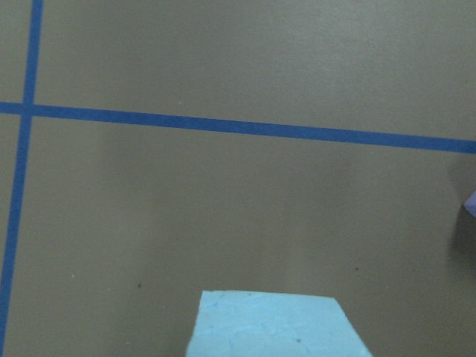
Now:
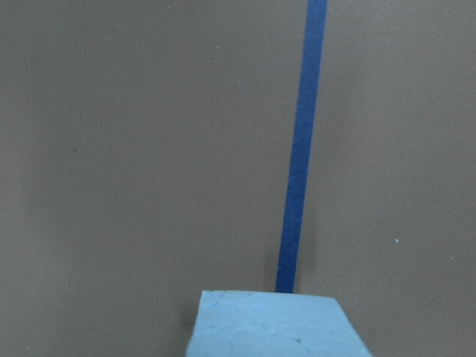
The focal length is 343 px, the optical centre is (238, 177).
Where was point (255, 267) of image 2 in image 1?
[105, 284]
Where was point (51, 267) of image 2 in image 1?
out of view
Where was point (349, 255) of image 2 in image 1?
[168, 287]
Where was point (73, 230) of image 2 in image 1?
out of view
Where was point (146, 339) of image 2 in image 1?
[23, 322]
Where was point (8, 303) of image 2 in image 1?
out of view
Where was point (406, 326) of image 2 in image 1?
hidden
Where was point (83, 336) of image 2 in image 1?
out of view
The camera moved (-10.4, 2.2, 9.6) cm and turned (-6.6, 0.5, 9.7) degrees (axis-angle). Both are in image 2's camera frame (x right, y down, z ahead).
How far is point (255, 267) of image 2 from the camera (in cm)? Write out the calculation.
Same point in image 1: (105, 284)
Lens distortion: small
With the camera's turn undone = (105, 284) rotated by (6.6, -0.5, -9.7) degrees = (122, 263)
Shift in x = 122 - 255 = -133 px
Pixels from centre = 122 - 238 = -116 px
Depth = (focal length * move right - pixels from centre * move ahead) / shift = (343 * (-10.4) - (-116) * 9.6) / (-133) = (-3567.2 - (-1113.6)) / (-133) = -2453.6 / (-133) = 18.4 cm
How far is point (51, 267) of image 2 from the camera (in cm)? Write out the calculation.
Same point in image 1: out of view, so can't triangulate
Depth ≈ 18.7 cm
